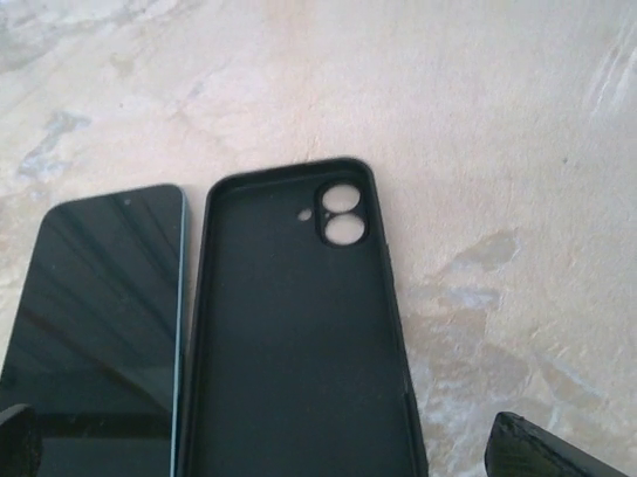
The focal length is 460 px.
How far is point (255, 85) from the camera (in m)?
0.27
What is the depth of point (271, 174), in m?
0.21
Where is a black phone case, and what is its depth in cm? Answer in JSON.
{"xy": [302, 455], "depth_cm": 14.5}
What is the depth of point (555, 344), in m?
0.15
